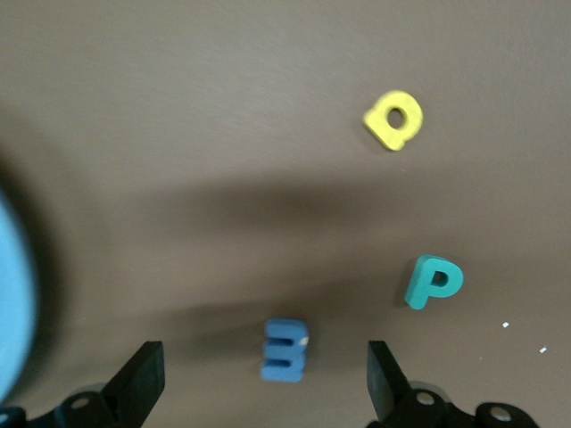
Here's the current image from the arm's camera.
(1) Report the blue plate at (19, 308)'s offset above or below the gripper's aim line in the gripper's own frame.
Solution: 1.8 cm up.
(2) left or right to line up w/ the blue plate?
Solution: Left.
